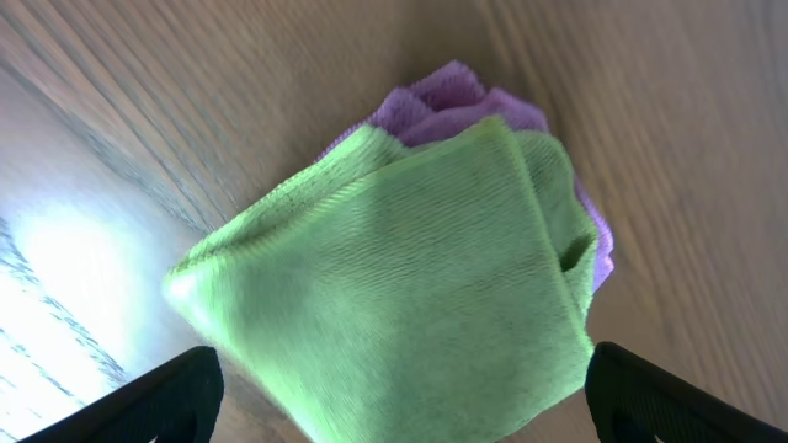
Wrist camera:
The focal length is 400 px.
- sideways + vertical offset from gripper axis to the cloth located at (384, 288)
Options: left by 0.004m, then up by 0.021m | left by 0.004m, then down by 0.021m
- left by 0.004m, then down by 0.021m
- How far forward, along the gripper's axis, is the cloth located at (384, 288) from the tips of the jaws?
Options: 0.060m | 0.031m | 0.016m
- 0.060m
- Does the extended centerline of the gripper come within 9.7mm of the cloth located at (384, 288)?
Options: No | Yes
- No
